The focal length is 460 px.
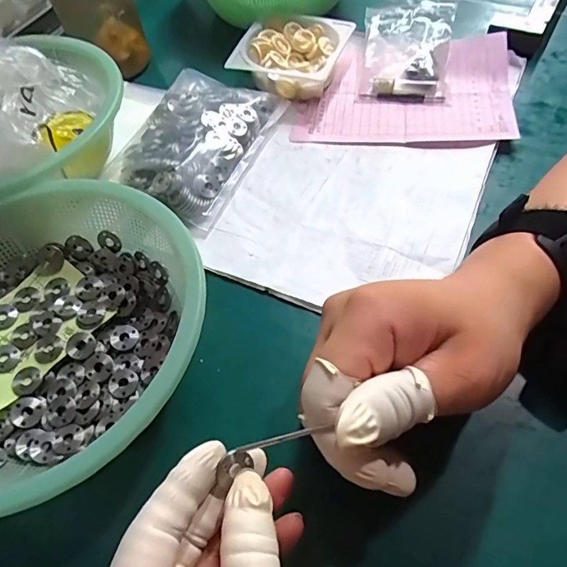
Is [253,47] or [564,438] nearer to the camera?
[564,438]

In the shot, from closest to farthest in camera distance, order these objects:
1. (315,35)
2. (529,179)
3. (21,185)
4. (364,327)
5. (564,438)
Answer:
(364,327) < (564,438) < (21,185) < (529,179) < (315,35)

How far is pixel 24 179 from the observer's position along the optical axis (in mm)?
295

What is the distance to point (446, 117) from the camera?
377 millimetres

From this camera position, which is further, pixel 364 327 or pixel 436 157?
pixel 436 157

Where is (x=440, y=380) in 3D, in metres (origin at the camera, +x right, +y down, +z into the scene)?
(0.062, 0.038, 0.182)

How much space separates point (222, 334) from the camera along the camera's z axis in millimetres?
294

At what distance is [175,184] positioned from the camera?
0.340m

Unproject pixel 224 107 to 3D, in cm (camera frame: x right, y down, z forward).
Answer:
(-4.8, -14.4, 37.5)

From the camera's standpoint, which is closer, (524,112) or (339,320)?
(339,320)

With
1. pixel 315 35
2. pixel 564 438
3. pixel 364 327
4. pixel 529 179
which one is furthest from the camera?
pixel 315 35

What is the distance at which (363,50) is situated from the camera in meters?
0.427

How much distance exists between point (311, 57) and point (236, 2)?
0.336 ft

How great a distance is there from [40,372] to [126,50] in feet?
1.062

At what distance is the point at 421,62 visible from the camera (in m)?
0.391

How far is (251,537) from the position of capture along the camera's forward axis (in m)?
0.170

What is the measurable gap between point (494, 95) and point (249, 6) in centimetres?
24.3

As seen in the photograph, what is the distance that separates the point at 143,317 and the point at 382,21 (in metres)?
0.352

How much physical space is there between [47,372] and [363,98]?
0.328m

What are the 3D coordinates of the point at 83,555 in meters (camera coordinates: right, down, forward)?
(-0.102, 0.139, 0.234)

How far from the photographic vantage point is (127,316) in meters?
0.294

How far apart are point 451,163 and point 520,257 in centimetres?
14.6

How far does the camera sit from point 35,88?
1.120ft
